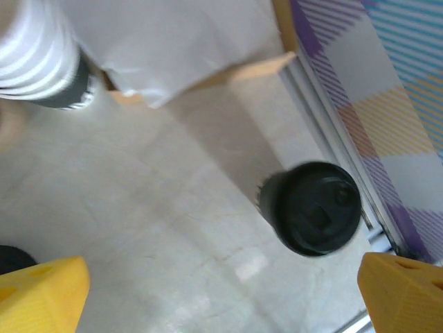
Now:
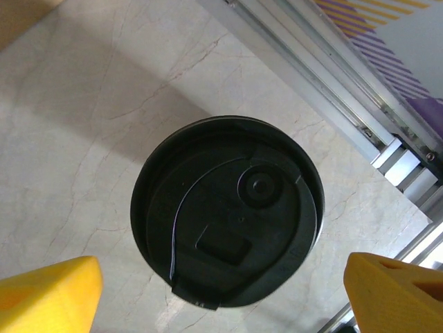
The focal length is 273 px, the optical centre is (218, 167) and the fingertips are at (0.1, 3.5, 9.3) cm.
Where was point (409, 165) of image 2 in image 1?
[384, 246]
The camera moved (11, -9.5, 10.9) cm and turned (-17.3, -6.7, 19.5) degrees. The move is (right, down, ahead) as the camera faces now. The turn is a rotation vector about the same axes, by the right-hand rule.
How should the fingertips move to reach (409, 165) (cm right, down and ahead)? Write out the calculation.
In image 1: (384, 246)
Lens distortion: small
With the camera's turn undone = (384, 246) rotated by (17.3, 6.7, -19.5) degrees = (433, 97)
Parallax in y = 97 - 165 = -68 px
Pixels from centre = 97 - 167 = -70 px
Depth = (focal length · move down - pixels from centre · move ahead) / parallax = (273 · (-9.5) - (-70) · 10.9) / (-68) = (-2593.5 - (-763)) / (-68) = -1830.5 / (-68) = 26.9 cm
Right of the camera ≈ 19.1 cm
Down from the camera ≈ -0.2 cm
Offset = (right, down, depth) - fingertips = (19.1, -0.2, 26.9) - (0.1, 3.5, 9.3) = (19.0, -3.7, 17.6) cm
Between the fingers? no
